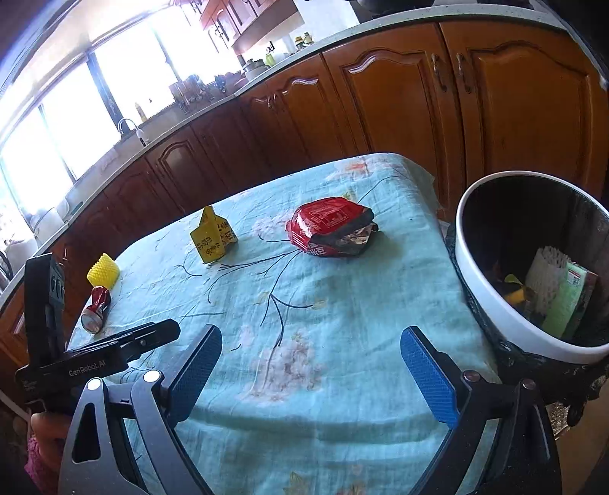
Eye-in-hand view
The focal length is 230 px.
The scene depth at pixel <370, 347> is fourteen centimetres.
As the crow flies, pixel <227, 101> to pixel <368, 342> is one hundred sixty-seven centimetres.
The distance between the lens and pixel <128, 182> is one hundred nine centimetres.
